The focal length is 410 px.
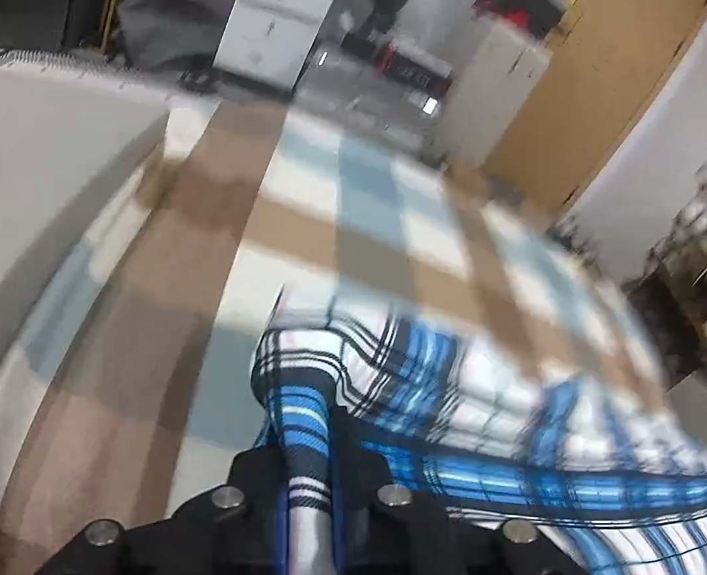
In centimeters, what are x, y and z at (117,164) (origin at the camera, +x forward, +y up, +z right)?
(16.1, 6.0, -10.8)

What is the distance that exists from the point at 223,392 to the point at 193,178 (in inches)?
5.83

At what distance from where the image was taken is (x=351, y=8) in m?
1.355

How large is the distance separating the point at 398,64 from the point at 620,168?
1438 millimetres

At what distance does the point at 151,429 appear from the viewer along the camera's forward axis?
12.5cm

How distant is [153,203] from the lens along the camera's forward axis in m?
0.206

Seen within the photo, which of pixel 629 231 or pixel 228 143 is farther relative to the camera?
pixel 629 231

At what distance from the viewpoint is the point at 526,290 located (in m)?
0.362

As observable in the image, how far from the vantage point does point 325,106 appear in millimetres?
1159

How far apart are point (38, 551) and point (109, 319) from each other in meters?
0.097

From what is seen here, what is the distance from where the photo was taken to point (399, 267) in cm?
27.8

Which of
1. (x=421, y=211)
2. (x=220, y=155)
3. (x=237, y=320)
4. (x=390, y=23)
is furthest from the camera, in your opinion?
(x=390, y=23)

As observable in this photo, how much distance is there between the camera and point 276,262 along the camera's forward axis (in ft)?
0.730

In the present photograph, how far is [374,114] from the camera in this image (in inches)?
46.07

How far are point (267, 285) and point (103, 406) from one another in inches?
4.22

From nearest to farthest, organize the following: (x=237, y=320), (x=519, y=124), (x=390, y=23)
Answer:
(x=237, y=320) → (x=390, y=23) → (x=519, y=124)

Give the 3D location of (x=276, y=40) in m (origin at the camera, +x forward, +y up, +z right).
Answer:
(1.196, 0.851, -0.238)

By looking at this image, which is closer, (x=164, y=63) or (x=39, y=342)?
(x=39, y=342)

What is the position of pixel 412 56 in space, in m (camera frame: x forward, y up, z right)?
(1.079, 0.691, 0.192)

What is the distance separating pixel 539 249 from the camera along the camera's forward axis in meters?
0.462

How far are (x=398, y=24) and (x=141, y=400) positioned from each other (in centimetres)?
173.1

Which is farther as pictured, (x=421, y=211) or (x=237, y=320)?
(x=421, y=211)

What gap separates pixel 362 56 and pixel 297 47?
245 mm
